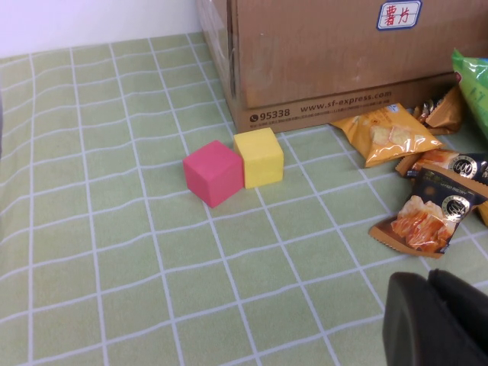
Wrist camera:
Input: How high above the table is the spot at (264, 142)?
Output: It's 3.8 cm up.
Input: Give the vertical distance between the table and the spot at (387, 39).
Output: It's 9.6 cm up.
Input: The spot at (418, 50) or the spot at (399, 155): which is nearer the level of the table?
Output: It's the spot at (399, 155).
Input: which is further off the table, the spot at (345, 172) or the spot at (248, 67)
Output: The spot at (248, 67) is higher.
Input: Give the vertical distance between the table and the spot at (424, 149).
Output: It's 2.5 cm up.
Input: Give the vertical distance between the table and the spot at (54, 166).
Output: Its height is 0.0 cm.
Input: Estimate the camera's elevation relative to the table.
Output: It's 30.7 cm up.
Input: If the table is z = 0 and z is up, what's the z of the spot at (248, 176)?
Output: It's 1.7 cm up.
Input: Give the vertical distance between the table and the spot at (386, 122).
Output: It's 2.8 cm up.
